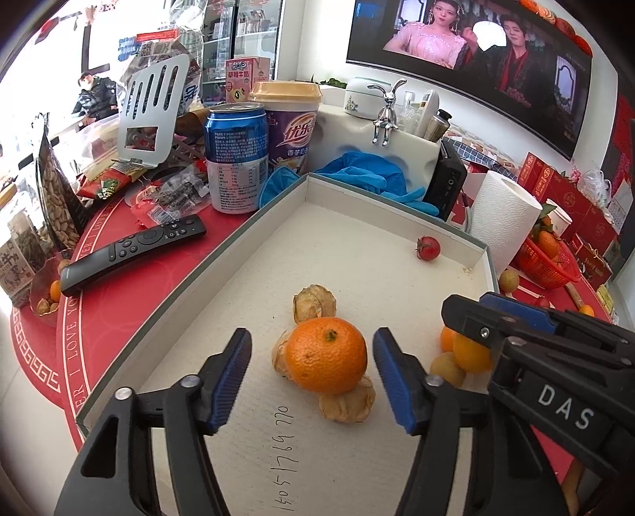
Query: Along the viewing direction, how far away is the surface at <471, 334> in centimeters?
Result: Around 9.6 centimeters.
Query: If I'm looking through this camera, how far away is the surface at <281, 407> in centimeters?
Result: That's 12.1 centimeters.
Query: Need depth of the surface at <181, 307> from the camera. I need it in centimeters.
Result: Close to 13.5 centimeters.
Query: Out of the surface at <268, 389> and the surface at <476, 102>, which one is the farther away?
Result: That's the surface at <476, 102>.
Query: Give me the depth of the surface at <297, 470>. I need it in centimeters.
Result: Close to 9.6 centimeters.
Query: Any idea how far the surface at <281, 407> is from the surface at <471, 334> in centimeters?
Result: Looks like 10.7 centimeters.
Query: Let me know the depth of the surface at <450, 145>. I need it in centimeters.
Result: Roughly 30.0 centimeters.
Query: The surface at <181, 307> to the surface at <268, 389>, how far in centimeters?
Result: Close to 7.2 centimeters.
